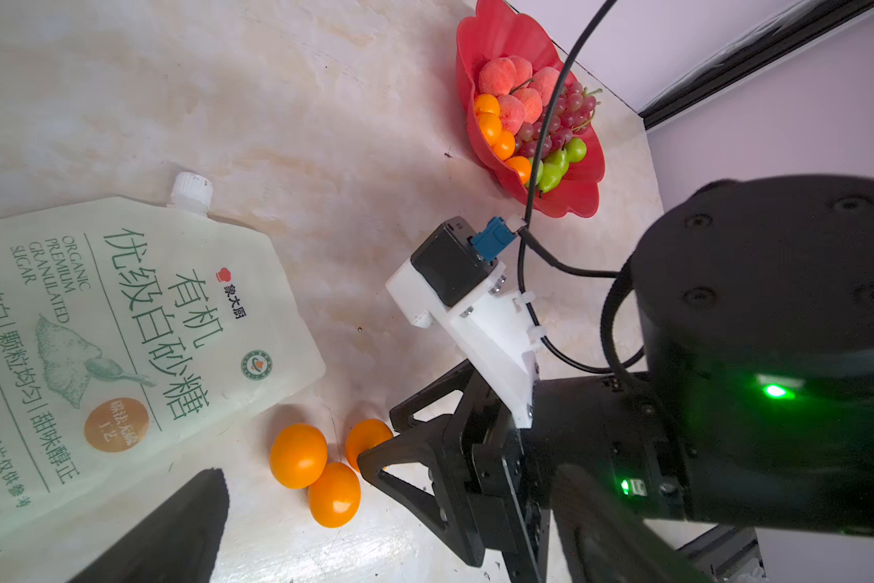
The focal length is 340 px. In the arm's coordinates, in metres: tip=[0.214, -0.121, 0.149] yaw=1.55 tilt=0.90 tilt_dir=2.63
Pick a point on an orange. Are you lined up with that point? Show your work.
Orange: at (297, 458)
Spot straight below the gripper: (272, 446)
Offset right in the picture ≈ 0.012 m
Offset up in the picture ≈ -0.005 m
Picture right, in the arm's axes = (cos(yaw), sin(yaw)) = (cos(1.55), sin(1.55)) = (0.021, 1.000)
Picture up, in the arm's axes = (-sin(yaw), cos(yaw)) = (-1.000, 0.021)
Move = offset right × picture right + offset up × picture up = 0.012 × (0.021, 1.000) + (-0.005) × (-1.000, 0.021) = (0.005, 0.012) m
New position = tip + move = (0.214, -0.121) + (0.005, 0.012) = (0.219, -0.109) m
Distance to move = √(0.005² + 0.012²) = 0.013 m
Lined up (within 0.02 m)? 0.013 < 0.02, so yes
